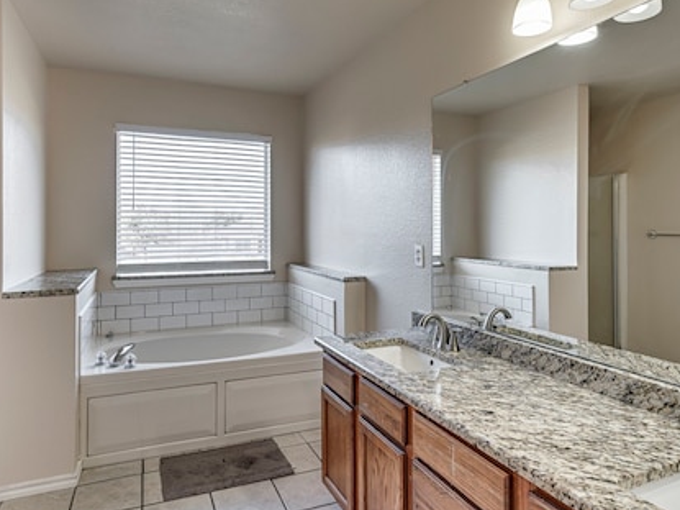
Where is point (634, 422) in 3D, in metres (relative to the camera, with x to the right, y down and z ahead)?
(0.79, 0.44, 1.27)

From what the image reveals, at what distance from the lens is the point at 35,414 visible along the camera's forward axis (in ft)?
7.81

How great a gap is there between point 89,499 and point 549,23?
298 cm

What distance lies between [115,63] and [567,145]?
308 centimetres

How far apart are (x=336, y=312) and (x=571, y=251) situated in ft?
5.88

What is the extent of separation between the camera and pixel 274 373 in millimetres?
3025

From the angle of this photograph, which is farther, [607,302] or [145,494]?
[145,494]

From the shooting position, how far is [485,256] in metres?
2.10

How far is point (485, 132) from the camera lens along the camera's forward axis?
2.10m

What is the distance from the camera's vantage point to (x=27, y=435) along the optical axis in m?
2.37

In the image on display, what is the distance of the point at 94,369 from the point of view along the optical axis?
2.72m

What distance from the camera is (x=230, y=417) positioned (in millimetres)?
2926

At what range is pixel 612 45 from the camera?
1543 millimetres

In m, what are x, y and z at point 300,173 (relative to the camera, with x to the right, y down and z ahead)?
(-0.37, -0.75, 4.16)

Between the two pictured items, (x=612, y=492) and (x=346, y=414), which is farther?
(x=346, y=414)

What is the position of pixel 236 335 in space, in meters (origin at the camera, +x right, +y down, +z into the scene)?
(-0.85, 0.65, 3.78)

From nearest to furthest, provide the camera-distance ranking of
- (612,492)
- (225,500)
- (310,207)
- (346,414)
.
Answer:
1. (612,492)
2. (346,414)
3. (225,500)
4. (310,207)

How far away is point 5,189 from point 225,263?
6.13 feet

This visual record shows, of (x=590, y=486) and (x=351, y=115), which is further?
(x=351, y=115)

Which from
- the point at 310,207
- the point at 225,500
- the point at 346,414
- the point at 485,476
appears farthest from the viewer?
the point at 310,207

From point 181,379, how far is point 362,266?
4.44 ft

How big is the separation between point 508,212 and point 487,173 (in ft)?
0.75

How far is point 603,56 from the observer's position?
1572 mm
